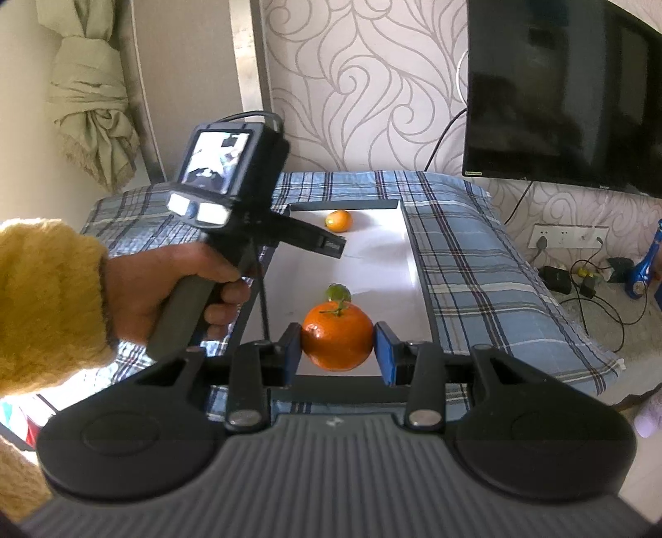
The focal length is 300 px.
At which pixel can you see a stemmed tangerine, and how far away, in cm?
(337,340), 12.6 cm

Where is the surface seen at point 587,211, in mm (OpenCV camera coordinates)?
(800, -138, 727)

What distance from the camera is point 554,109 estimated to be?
519 millimetres

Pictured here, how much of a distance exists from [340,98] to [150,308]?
63.4cm

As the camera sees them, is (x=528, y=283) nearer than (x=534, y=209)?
Yes

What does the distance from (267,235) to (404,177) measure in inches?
17.19

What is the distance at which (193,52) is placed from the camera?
21.72 inches

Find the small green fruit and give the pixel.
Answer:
(338, 293)

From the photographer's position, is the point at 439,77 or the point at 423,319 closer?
the point at 423,319

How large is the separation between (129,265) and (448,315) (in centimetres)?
29.2

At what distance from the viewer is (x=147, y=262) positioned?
0.593 feet

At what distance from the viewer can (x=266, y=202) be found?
20.0 centimetres

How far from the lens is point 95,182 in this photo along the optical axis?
0.637m

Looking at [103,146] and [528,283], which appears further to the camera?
[103,146]

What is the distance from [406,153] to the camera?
71.9 centimetres

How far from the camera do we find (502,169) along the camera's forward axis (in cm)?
63.1

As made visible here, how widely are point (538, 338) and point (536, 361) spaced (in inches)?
1.18

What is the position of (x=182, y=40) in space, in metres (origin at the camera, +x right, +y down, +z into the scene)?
(-0.365, -0.509, 0.530)

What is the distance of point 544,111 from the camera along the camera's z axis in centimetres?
52.7
